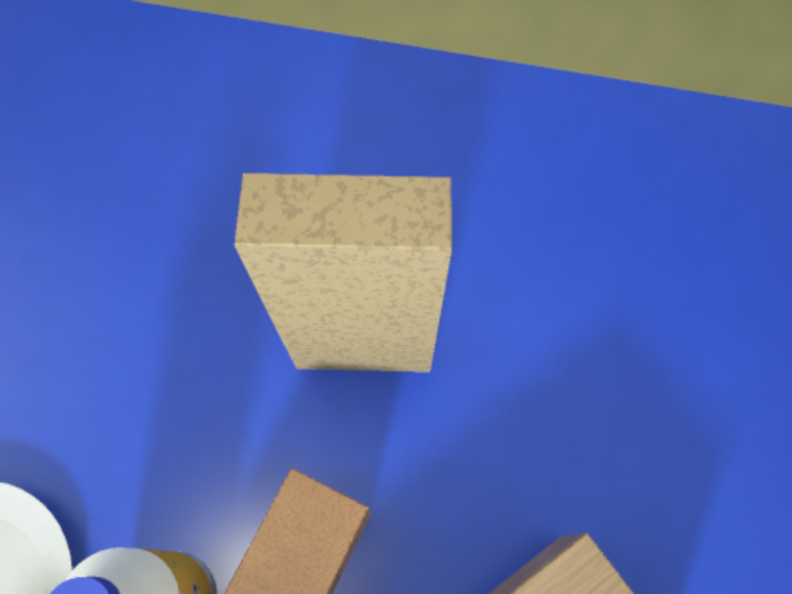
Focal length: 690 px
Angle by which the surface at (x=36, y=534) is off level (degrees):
20
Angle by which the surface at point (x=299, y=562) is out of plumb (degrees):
90
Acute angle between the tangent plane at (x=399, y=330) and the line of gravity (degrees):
0
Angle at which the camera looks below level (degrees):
69
